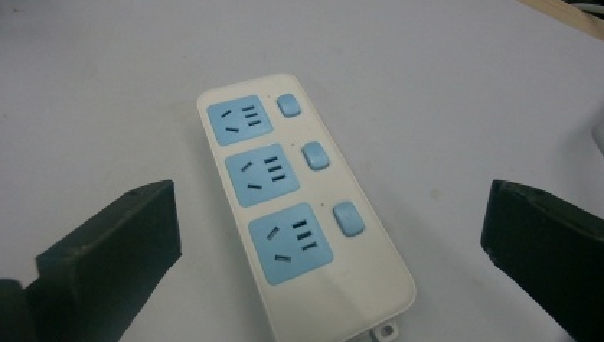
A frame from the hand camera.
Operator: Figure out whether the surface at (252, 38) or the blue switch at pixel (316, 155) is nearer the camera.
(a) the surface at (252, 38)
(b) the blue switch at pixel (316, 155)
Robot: b
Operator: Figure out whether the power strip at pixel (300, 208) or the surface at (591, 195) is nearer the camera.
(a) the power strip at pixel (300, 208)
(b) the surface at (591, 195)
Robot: a
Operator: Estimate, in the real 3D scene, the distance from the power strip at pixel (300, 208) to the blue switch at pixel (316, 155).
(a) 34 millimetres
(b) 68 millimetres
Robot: a
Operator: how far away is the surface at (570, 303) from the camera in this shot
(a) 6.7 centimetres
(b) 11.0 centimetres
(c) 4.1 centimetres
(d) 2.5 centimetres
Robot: a
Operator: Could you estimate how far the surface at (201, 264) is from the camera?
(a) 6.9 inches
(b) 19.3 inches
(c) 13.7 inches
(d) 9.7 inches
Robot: a
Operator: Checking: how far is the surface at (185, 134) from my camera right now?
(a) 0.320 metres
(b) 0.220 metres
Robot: b
